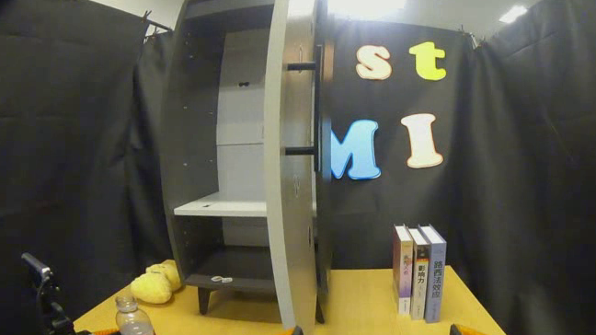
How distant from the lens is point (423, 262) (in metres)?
0.59

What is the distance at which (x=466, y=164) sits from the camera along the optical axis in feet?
3.82

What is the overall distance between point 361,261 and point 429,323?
62.2 cm

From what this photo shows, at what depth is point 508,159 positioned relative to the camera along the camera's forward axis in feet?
3.10

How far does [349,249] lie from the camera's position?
1.22 meters

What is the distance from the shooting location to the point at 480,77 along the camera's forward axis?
1.15 meters

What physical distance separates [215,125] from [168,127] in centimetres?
29.0

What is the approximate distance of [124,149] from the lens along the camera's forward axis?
1.38 metres

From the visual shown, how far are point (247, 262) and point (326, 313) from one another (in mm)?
275

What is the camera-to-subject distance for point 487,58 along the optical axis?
110.3cm

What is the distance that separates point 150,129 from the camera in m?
1.40

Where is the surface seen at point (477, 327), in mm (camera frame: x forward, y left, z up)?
(520, -419, -445)

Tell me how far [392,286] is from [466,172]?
2.297 feet

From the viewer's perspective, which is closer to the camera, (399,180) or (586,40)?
(586,40)

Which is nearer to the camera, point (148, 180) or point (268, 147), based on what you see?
point (268, 147)

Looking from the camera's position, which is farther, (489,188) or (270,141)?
(489,188)

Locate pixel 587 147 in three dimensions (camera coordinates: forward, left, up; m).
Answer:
(0.524, -0.783, 0.097)

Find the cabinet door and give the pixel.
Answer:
(293, 137)
